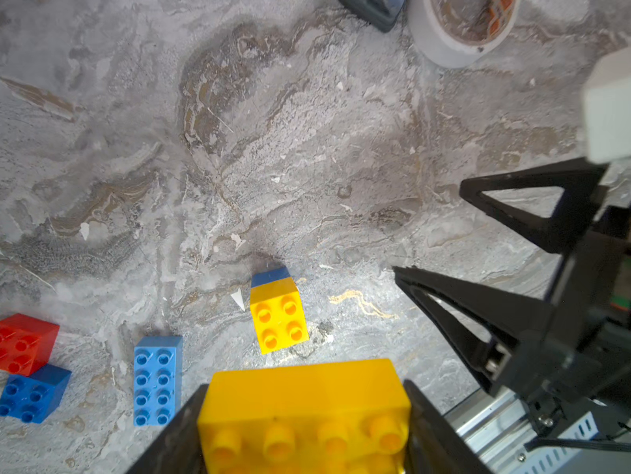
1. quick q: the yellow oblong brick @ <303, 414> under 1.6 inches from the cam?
no
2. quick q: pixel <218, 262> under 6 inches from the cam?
no
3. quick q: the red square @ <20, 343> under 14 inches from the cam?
yes
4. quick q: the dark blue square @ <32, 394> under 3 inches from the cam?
no
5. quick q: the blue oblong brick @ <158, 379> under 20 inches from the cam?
yes
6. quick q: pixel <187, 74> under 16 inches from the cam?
yes
